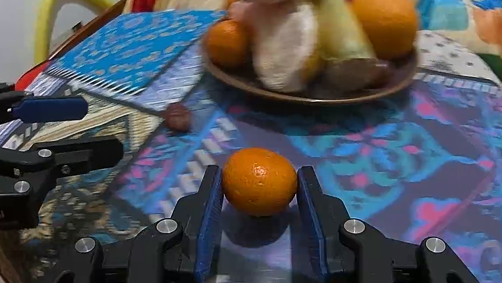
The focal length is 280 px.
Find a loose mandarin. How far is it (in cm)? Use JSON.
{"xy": [260, 181], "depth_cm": 10.5}
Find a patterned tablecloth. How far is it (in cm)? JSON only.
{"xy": [421, 152], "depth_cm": 15.1}
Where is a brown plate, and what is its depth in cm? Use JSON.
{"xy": [310, 94], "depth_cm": 16.8}
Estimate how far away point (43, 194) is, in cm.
8.1
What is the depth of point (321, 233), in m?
0.074
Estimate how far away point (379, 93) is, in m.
0.161
